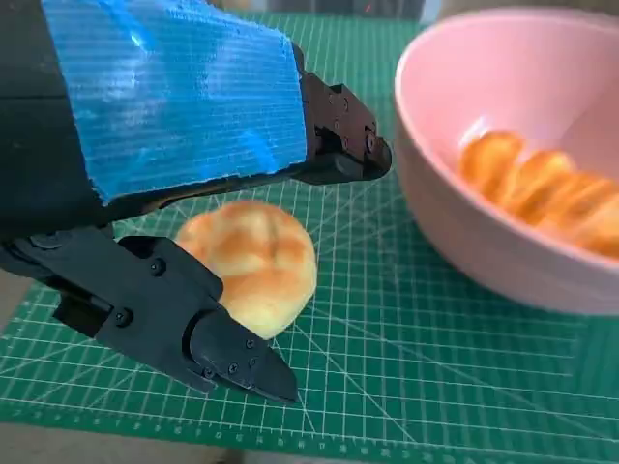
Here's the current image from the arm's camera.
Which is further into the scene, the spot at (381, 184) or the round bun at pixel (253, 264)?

spot at (381, 184)

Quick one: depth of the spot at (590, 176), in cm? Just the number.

20.6

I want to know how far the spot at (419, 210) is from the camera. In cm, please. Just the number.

18.4

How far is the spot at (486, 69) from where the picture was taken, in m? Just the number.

0.238

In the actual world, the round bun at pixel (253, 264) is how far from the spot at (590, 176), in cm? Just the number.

18.8

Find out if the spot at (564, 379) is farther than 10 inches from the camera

No.

